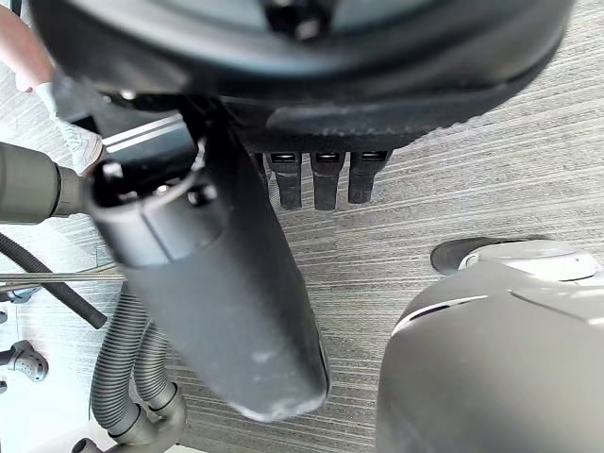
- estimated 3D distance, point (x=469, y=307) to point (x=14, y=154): 0.414 m
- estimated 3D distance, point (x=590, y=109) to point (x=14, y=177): 0.812 m
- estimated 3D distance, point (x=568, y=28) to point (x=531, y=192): 0.298 m
